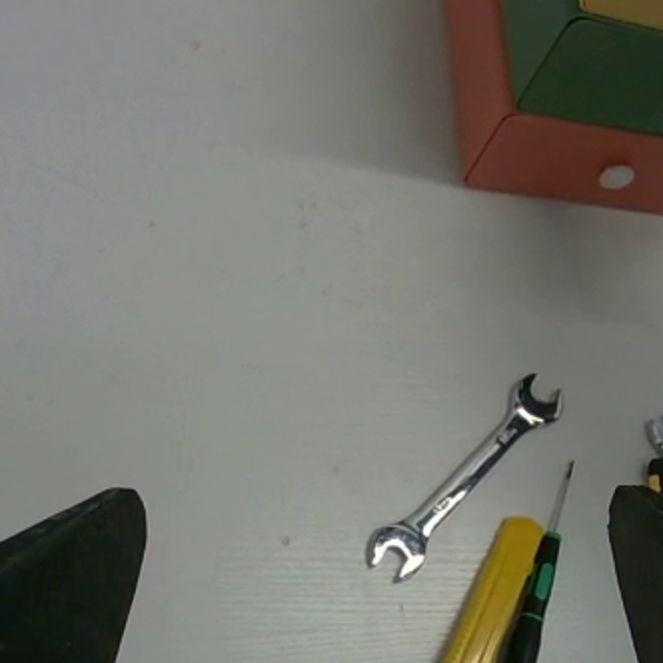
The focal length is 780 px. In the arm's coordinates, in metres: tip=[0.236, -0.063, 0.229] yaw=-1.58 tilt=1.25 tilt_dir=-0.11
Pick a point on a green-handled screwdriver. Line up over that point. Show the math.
Green-handled screwdriver: at (530, 606)
Spot straight below the gripper: (236, 618)
Offset right in the image: about 0.149 m
Offset up in the image: about 0.010 m
Image right, in the arm's axes = (cos(yaw), sin(yaw)) = (cos(-1.58), sin(-1.58)) = (-0.009, -1.000)
Image up, in the arm's axes = (-sin(yaw), cos(yaw)) = (1.000, -0.009)
Move = offset right * image right + offset up * image up = 0.149 * (-0.009, -1.000) + 0.010 * (1.000, -0.009) = (0.009, -0.149) m
Target = tip + move = (0.236, -0.063) + (0.009, -0.149) = (0.245, -0.212) m
Distance to move = sqrt(0.009^2 + (-0.149)^2) = 0.149 m
Lined up before moving (within 0.02 m)? 0.149 >= 0.02, so no
